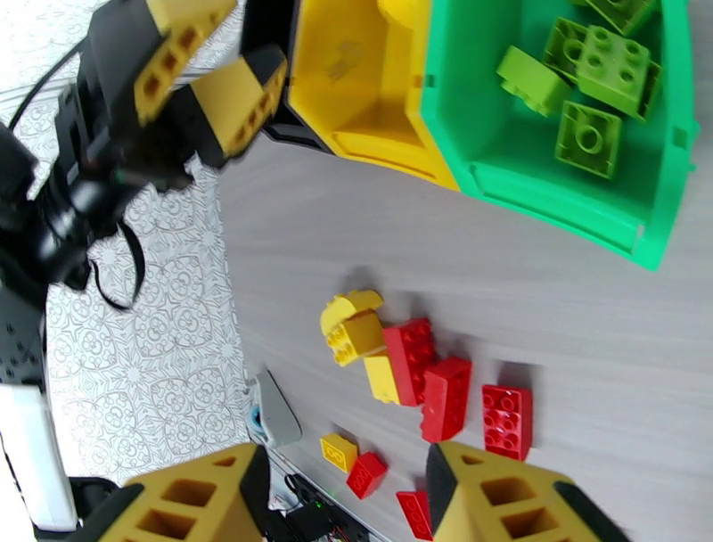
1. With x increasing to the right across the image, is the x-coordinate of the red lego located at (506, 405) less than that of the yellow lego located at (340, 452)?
no
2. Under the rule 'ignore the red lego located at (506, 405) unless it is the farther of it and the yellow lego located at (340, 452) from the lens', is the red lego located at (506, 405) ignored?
yes
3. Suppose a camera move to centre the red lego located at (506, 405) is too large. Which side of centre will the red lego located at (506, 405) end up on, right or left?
left
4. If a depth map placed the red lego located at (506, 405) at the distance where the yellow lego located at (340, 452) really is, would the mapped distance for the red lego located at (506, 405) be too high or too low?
too high
